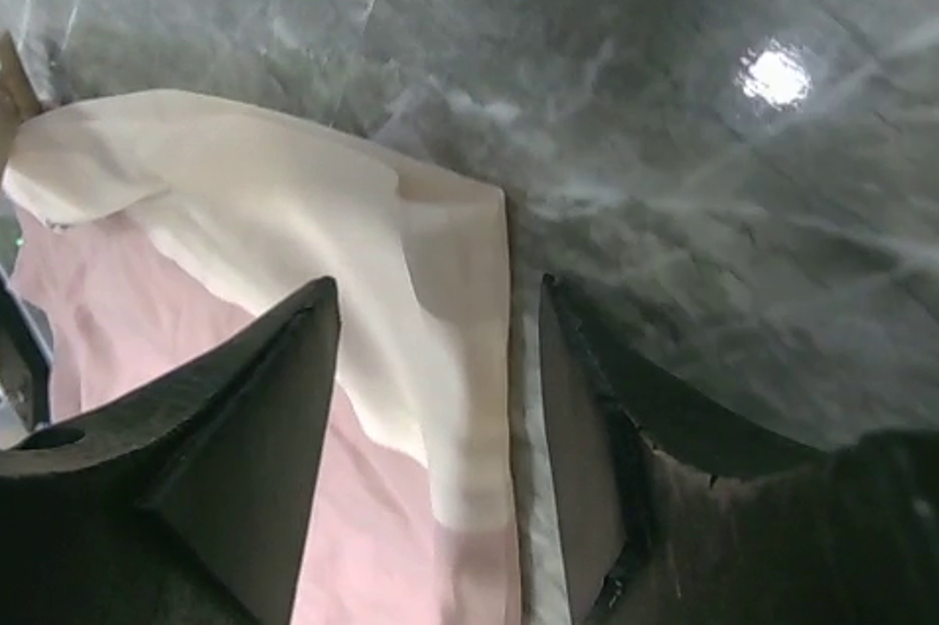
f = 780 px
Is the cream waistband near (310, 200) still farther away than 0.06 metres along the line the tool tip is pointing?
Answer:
No
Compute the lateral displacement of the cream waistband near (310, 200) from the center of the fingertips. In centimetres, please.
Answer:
Left: 3.2 centimetres
